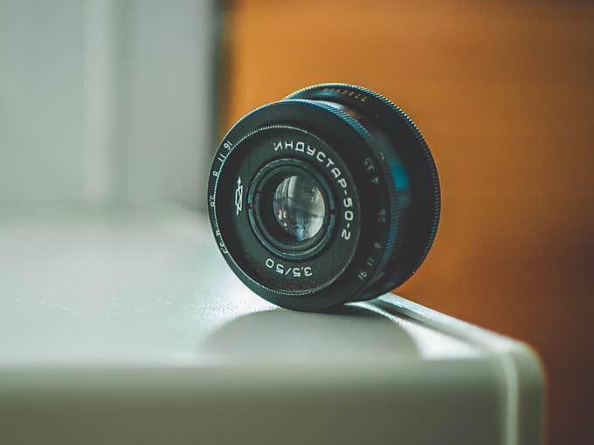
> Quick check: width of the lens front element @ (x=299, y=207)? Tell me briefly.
1.6 cm
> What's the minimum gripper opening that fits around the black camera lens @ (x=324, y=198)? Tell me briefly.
5.5 cm
